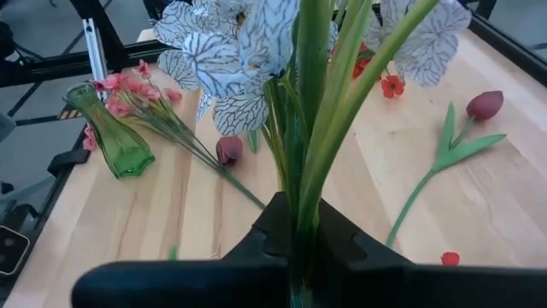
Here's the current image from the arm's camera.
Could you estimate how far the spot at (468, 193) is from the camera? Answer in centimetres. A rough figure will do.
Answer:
32
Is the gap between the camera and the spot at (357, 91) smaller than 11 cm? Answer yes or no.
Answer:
yes
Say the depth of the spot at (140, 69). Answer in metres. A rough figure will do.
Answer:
0.48
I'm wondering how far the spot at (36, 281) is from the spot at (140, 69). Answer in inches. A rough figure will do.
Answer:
13
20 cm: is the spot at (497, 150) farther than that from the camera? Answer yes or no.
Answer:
yes
